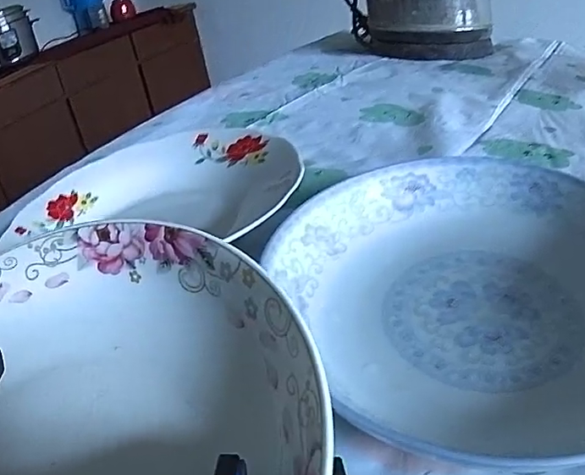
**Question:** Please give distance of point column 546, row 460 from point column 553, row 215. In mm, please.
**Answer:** About 152 mm.

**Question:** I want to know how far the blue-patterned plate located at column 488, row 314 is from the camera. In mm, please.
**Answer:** About 195 mm.

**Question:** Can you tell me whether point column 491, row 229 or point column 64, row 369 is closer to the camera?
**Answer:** Point column 64, row 369.

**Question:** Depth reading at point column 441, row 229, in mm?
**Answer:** About 243 mm.

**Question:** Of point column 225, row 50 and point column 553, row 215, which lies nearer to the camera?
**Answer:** Point column 553, row 215.

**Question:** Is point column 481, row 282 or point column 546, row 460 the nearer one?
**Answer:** Point column 546, row 460.

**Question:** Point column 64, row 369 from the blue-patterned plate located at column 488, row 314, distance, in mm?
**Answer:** About 161 mm.

